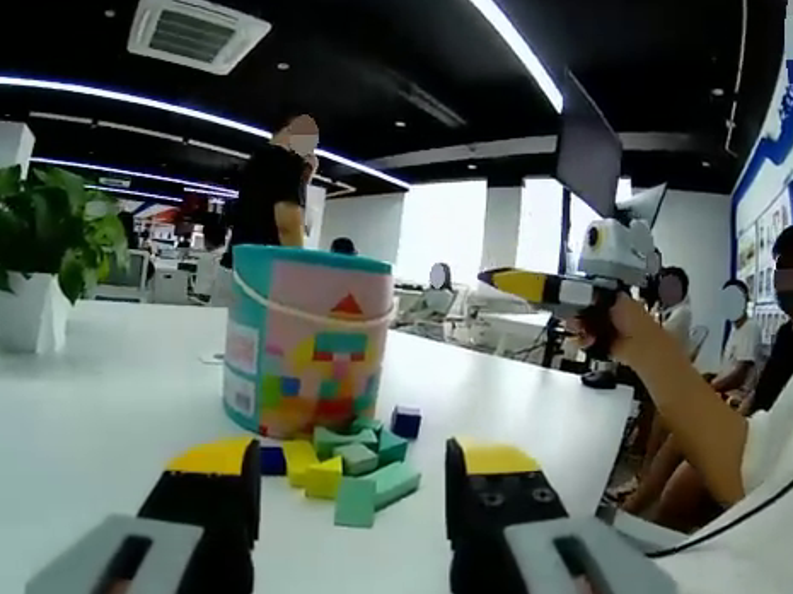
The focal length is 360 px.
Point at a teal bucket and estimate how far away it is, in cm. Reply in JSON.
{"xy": [311, 313], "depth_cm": 34.7}
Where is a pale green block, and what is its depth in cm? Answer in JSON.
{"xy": [360, 460], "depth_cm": 28.3}
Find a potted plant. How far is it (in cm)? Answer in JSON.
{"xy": [45, 246], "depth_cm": 37.5}
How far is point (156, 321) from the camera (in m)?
0.816
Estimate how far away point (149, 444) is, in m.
0.285
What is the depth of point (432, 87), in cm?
315.4
